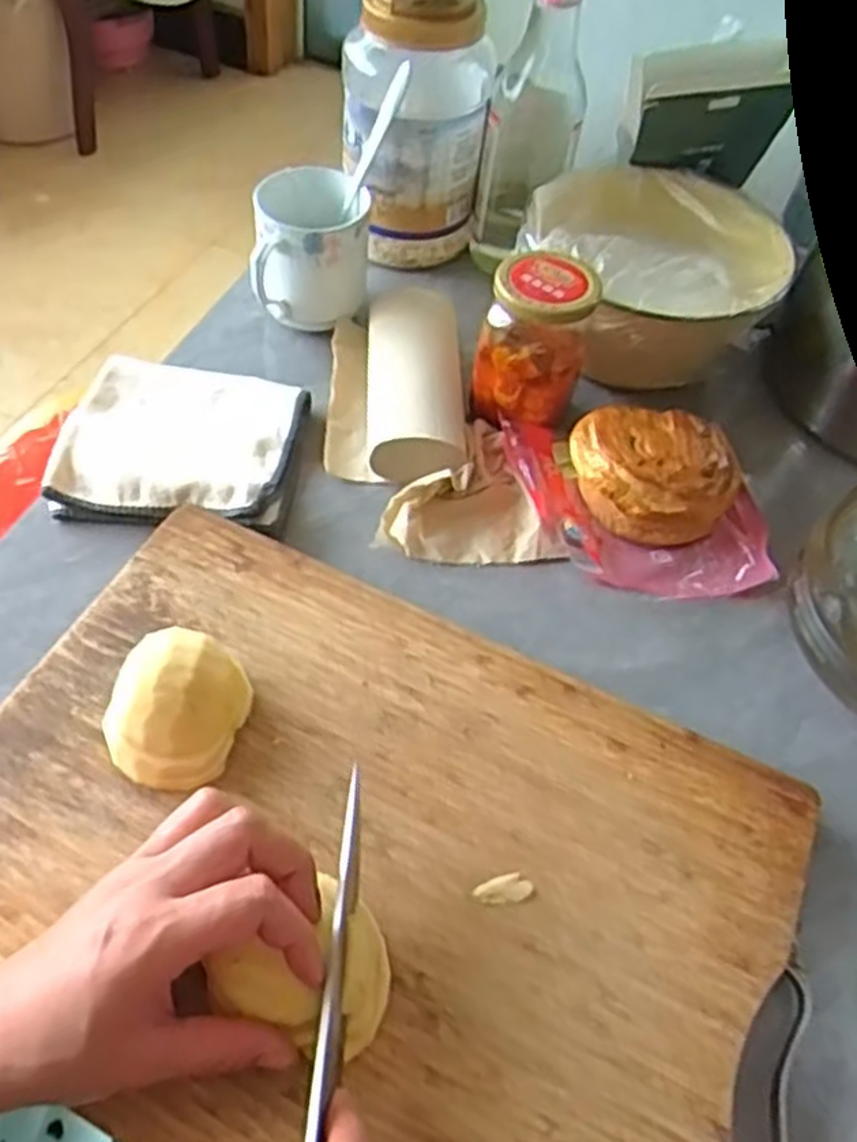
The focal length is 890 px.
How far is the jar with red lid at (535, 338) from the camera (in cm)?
57.1
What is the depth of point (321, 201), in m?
0.57
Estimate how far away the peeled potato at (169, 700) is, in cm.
42.2
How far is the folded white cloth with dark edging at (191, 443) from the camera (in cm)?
56.6
